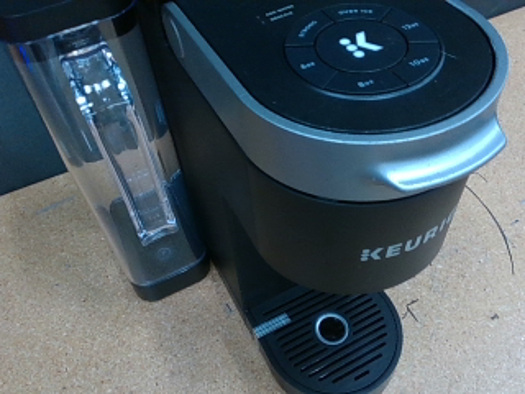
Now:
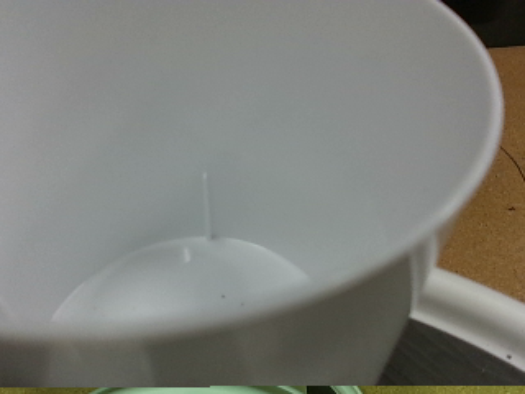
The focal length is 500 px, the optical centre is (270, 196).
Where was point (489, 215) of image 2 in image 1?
[469, 334]
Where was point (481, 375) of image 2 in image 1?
out of view
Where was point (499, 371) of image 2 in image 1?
out of view
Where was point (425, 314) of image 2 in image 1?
out of view
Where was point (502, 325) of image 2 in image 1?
out of view
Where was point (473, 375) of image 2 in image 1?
out of view
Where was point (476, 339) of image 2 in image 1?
out of view
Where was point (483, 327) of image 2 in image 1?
out of view
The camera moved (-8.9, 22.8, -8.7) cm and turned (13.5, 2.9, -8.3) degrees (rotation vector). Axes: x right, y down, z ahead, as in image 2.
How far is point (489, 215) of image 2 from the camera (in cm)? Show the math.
In image 1: (469, 334)
Lens distortion: small
With the camera's turn undone = (469, 334) rotated by (-13.5, -2.9, 8.3) degrees = (427, 497)
Parallax in y = 497 - 215 = 282 px
Pixels from centre = 497 - 196 = 301 px
Depth = (focal length * move down - pixels from centre * move ahead) / parallax = (500 * 22.8 - 301 * (-8.7)) / 282 = (11400 - (-2618.7)) / 282 = 14018.7 / 282 = 49.7 cm
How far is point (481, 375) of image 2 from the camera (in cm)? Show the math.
In image 1: out of view, so can't triangulate
Depth by eye ≈ 14.5 cm
